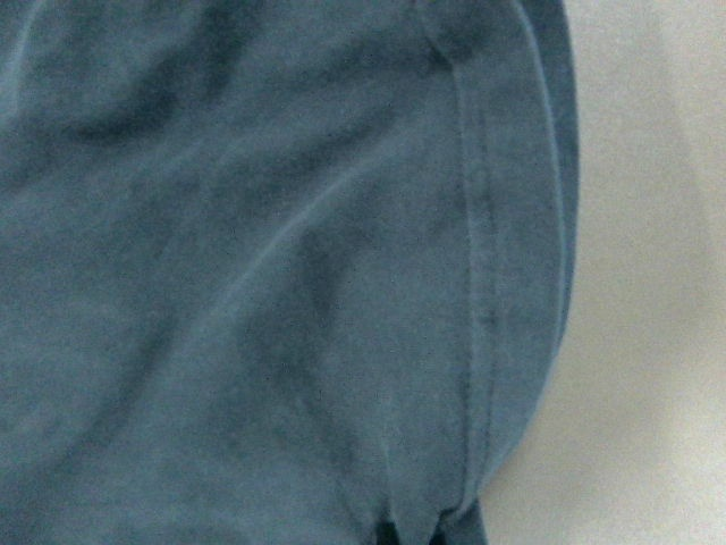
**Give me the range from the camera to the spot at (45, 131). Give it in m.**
0.164 m.

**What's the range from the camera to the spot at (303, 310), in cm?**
14.9 cm.

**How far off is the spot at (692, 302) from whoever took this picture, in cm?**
13.9 cm.

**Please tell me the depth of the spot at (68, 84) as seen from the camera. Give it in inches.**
6.4 in.

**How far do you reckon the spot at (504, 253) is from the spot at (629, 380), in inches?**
2.0 in.

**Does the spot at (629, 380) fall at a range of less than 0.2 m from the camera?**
Yep.

